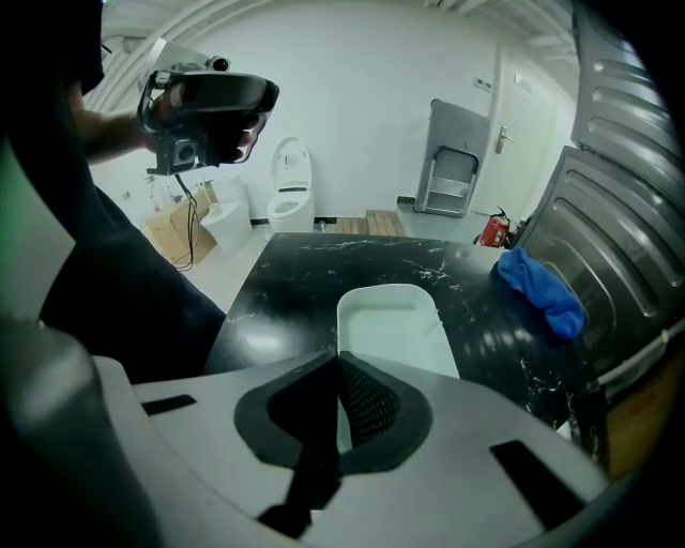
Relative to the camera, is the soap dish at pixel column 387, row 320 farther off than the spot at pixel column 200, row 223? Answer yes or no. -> No
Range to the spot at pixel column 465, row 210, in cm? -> Roughly 159.9 centimeters from the viewpoint.
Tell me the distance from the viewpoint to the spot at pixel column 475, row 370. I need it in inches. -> Roughly 4.0 inches from the viewpoint.
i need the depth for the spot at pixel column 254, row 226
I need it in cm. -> It's 201.3 centimeters away.
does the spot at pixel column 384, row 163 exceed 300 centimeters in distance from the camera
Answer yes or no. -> No
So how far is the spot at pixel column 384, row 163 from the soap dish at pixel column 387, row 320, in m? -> Around 1.828 meters, point to point.
